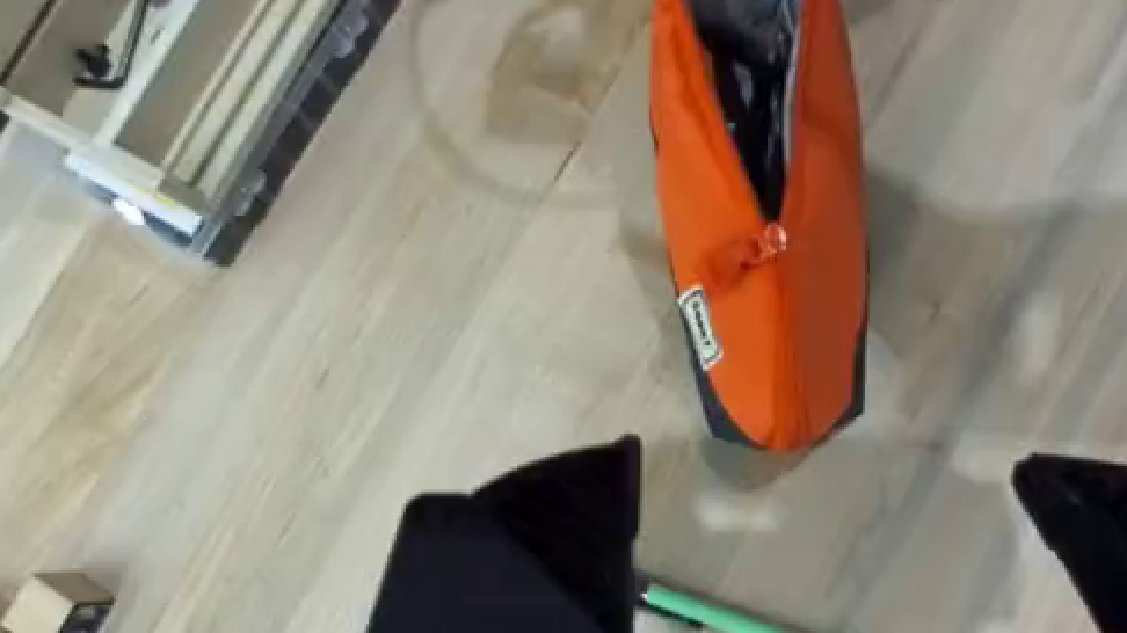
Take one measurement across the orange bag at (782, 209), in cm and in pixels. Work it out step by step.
Actual span ≈ 9.0 cm
Edges: (661, 215), (860, 206)
Span in pixels = √((860 - 661)² + (215 - 206)²) = 199 px
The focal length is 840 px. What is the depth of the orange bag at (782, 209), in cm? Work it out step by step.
Distance from the camera = focal length × actual span / span in pixels = 840 × 9.0 / 199 = 38.0 cm
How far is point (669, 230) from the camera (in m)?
0.394
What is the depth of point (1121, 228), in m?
0.427
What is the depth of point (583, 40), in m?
0.476
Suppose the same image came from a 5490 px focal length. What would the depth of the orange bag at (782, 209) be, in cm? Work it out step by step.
Distance from the camera = focal length × actual span / span in pixels = 5490 × 9.0 / 199 = 248.3 cm
